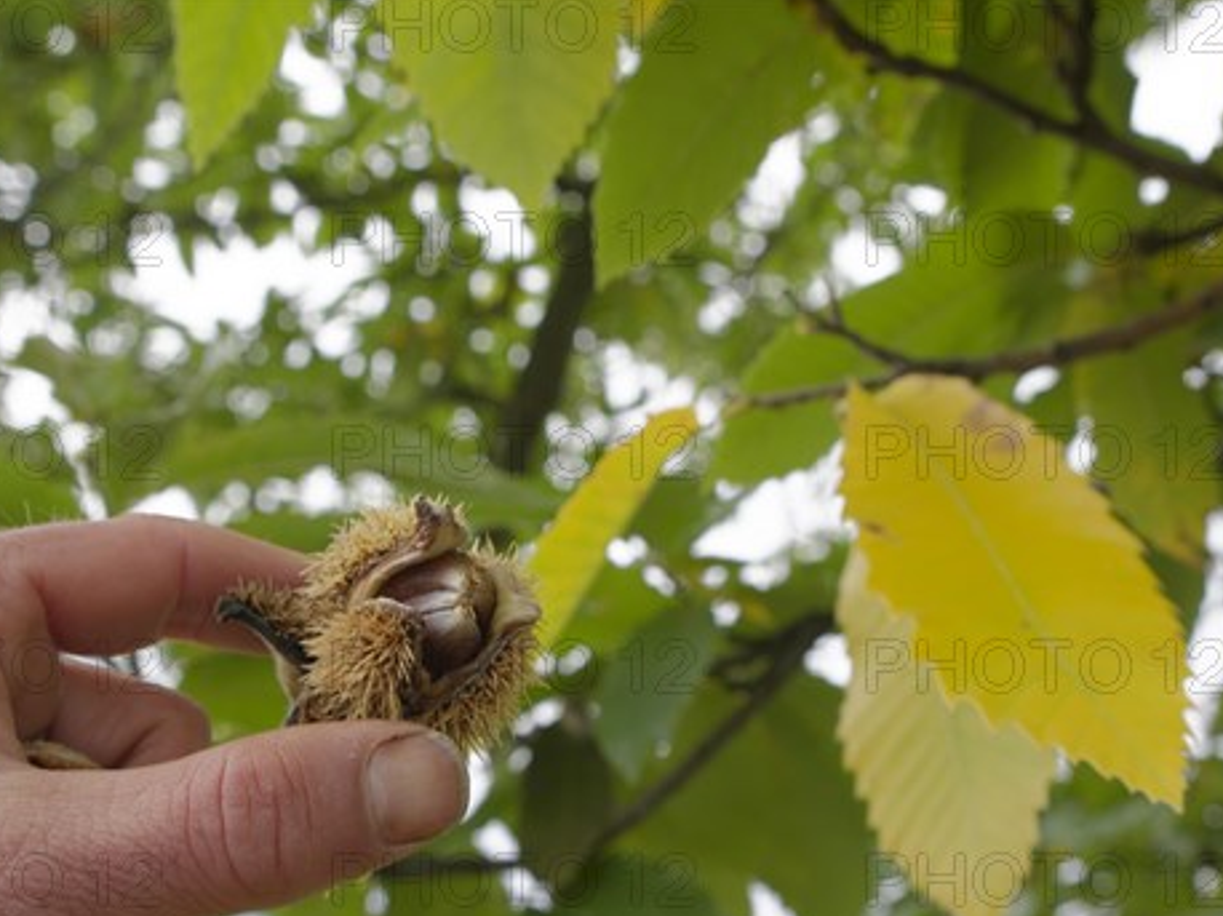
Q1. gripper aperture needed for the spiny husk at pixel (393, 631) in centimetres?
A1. 4.0 cm.

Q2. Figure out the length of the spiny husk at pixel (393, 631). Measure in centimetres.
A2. 5.8 cm.

